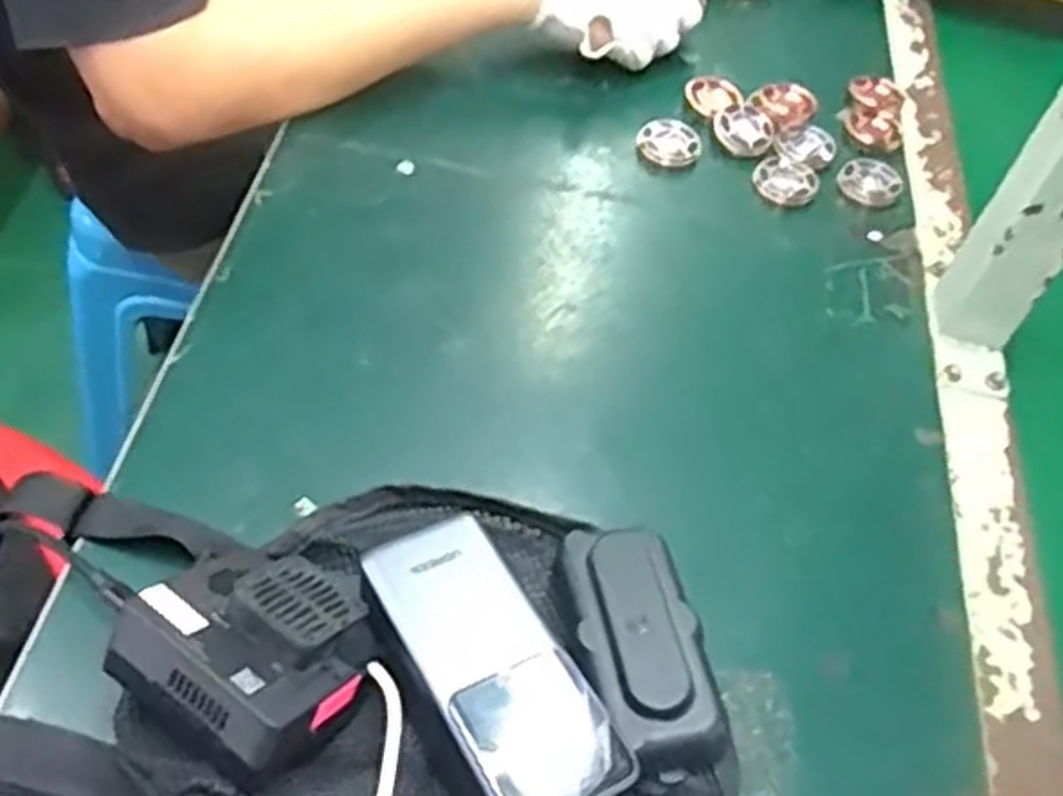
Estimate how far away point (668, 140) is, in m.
0.681
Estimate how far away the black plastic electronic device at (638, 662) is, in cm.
42.9
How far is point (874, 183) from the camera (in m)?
0.677
